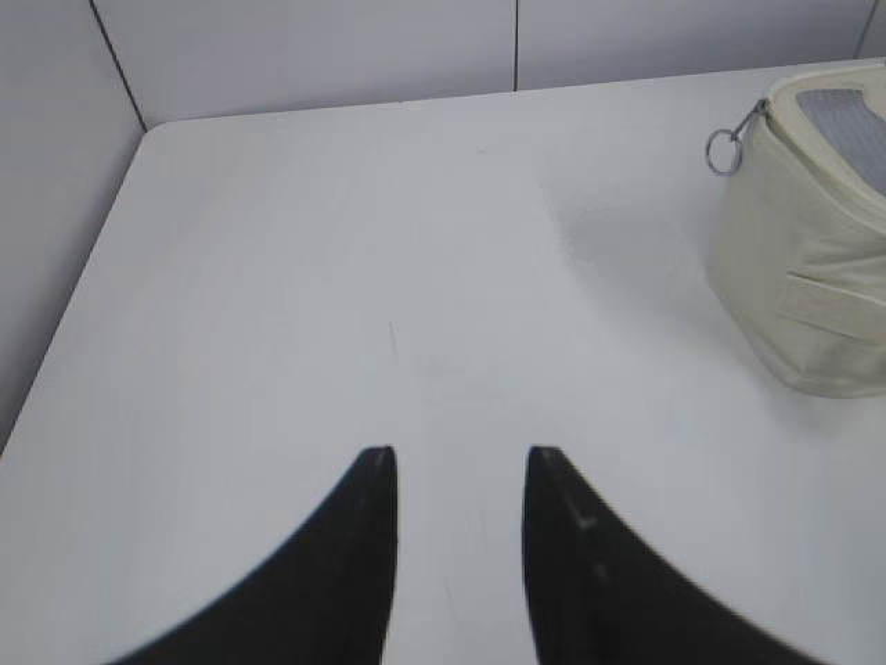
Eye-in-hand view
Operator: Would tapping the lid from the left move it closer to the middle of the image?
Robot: no
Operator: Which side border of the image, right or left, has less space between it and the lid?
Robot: right
